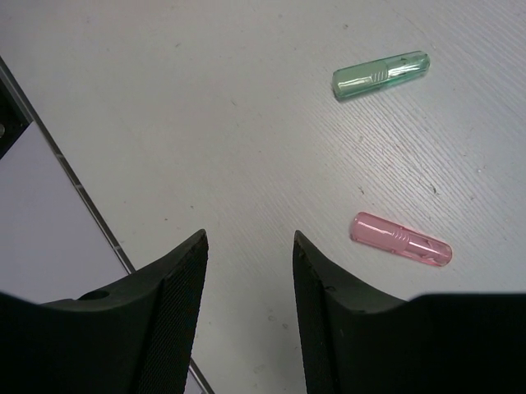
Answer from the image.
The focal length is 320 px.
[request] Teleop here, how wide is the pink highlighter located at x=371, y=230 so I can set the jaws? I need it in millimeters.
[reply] 24
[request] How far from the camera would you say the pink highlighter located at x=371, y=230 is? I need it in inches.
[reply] 11.3
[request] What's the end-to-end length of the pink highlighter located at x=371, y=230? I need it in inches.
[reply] 3.4
